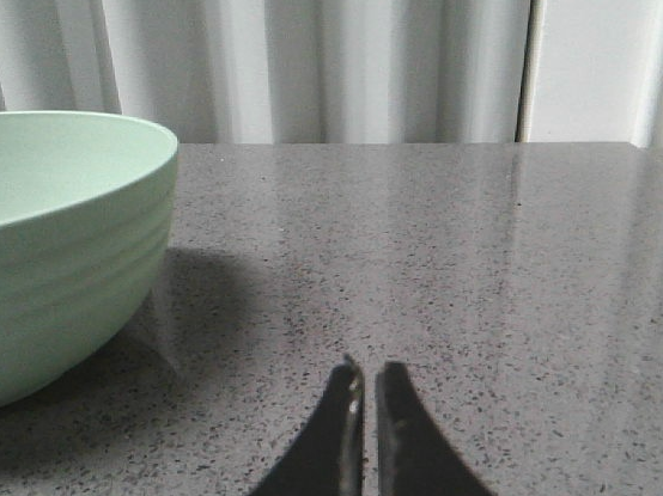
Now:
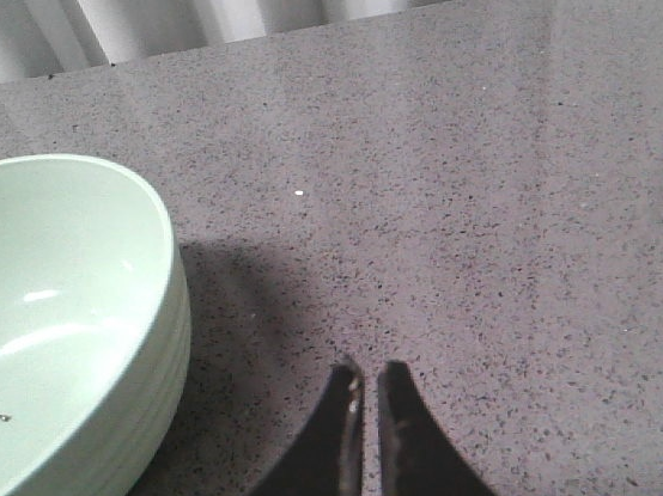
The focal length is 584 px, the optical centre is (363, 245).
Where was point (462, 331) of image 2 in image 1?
[412, 324]
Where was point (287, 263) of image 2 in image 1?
[259, 268]
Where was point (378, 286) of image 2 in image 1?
[340, 289]
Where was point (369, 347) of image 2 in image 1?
[323, 325]
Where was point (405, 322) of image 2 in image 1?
[360, 313]
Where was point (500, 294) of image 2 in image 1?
[451, 305]
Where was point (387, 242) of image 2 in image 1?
[354, 264]
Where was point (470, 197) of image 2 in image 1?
[434, 247]
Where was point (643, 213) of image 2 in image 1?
[583, 270]
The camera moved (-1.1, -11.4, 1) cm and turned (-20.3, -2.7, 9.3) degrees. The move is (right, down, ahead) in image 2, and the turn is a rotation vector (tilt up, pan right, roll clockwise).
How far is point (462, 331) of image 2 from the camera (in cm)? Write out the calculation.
Match in image 1: (412, 324)
Lens distortion: small
With the camera's turn undone = (412, 324) rotated by (20.3, 2.7, -9.3) degrees = (436, 104)
Parallax in y = 104 - 331 = -227 px
Pixels from centre = 104 - 245 = -141 px
Depth = (focal length * move down - pixels from centre * move ahead) / parallax = (584 * (-11.4) - (-141) * 1) / (-227) = (-6657.6 - (-141)) / (-227) = -6516.6 / (-227) = 28.7 cm
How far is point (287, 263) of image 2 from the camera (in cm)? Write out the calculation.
Match in image 1: (259, 268)
Lens distortion: small
With the camera's turn undone = (259, 268) rotated by (20.3, 2.7, -9.3) degrees = (271, 72)
Parallax in y = 72 - 263 = -191 px
Pixels from centre = 72 - 245 = -173 px
Depth = (focal length * move down - pixels from centre * move ahead) / parallax = (584 * (-11.4) - (-173) * 1) / (-191) = (-6657.6 - (-173)) / (-191) = -6484.6 / (-191) = 34.0 cm
